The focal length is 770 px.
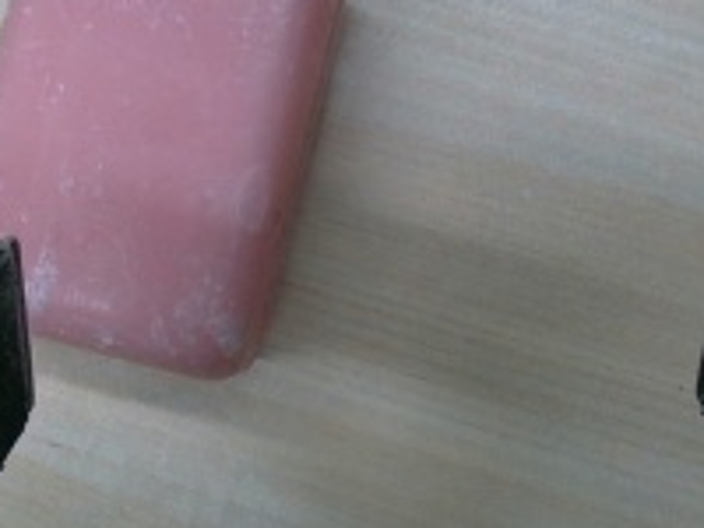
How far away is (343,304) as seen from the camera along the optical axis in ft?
0.476

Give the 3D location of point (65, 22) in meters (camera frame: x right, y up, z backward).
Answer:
(-0.046, 0.039, -0.118)

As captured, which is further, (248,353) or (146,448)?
(146,448)

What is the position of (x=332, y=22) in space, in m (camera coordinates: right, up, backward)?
(-0.003, 0.039, -0.123)

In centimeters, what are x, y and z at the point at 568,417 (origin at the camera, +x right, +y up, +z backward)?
(3.9, -2.7, -14.3)

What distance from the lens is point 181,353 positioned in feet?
0.385

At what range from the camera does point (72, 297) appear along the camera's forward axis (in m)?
0.117

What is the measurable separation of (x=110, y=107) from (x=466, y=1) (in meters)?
0.070

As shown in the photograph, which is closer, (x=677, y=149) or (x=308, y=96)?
(x=308, y=96)

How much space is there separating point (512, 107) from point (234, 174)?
57 mm

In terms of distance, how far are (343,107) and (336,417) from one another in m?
0.059

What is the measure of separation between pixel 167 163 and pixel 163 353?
30 mm

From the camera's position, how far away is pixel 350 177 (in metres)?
0.145

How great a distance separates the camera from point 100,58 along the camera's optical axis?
0.387 ft

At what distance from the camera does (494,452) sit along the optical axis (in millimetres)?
143

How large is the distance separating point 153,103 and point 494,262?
0.222 ft

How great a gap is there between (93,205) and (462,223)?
0.219 feet

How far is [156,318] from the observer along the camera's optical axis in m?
0.117

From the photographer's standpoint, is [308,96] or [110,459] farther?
[110,459]

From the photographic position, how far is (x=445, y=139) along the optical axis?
145 mm

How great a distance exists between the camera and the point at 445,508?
0.471 feet
